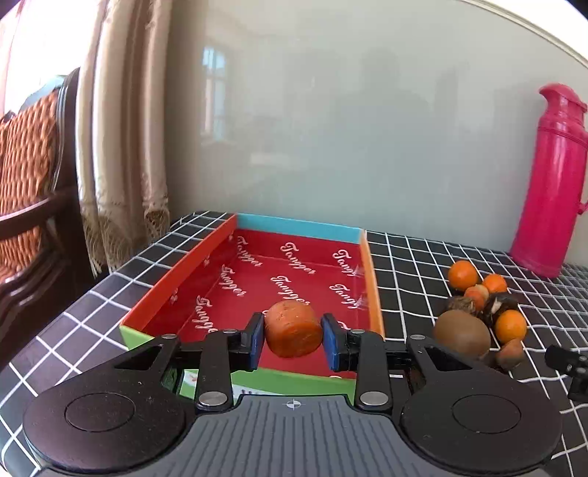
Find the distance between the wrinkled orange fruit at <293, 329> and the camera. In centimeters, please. 12.5
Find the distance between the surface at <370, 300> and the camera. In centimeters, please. 21.4
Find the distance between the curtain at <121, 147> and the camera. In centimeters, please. 45.2
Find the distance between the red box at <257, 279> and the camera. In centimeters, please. 32.2
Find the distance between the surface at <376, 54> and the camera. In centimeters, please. 40.2
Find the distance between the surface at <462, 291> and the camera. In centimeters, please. 32.2
